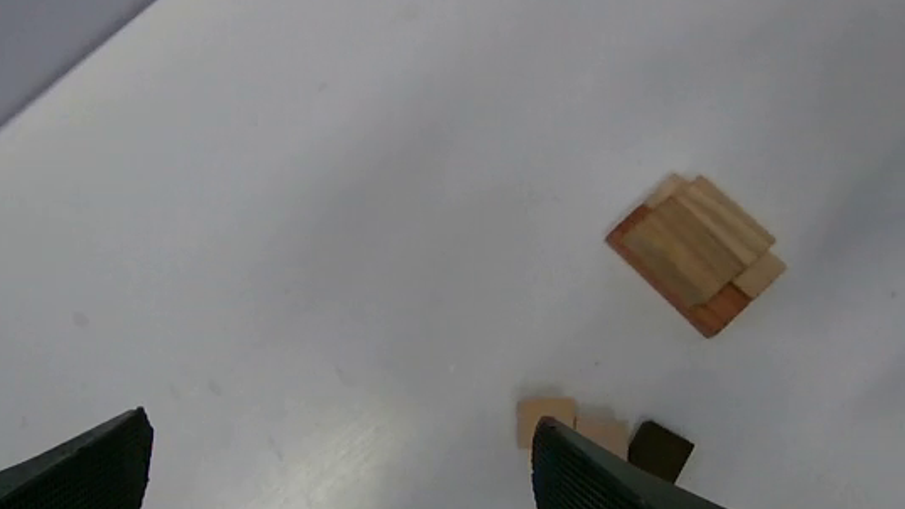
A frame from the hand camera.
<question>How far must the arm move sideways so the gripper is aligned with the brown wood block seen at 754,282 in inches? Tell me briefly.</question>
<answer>Just about 9.5 in right.</answer>
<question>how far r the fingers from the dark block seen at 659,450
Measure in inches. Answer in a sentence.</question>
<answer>The fingertips are 11.9 in from the dark block seen at 659,450.</answer>
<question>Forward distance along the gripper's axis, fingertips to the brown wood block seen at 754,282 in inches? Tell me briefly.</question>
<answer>Approximately 8.1 in.</answer>
